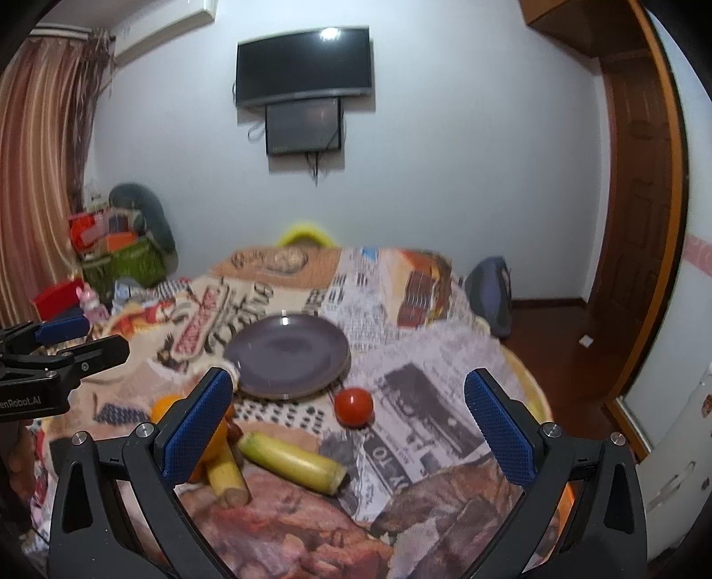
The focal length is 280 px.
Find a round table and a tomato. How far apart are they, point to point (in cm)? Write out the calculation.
Round table: pixel (530, 388), depth ≈ 36.6 cm
Tomato: pixel (354, 406), depth ≈ 30.1 cm
Gap in the image plane ≈ 29.6 cm
Depth gap = 36.6 - 30.1 = 6.5 cm
Distance = √(gap in the image plane² + depth gap²) = √(29.6² + 6.5²) = 30.3 cm
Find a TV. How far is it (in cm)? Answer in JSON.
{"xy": [305, 67], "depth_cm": 104.3}
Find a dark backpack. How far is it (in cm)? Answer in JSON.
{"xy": [490, 294], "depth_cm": 134.0}
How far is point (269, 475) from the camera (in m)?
0.237
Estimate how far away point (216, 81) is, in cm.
110.3
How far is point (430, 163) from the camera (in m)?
1.316
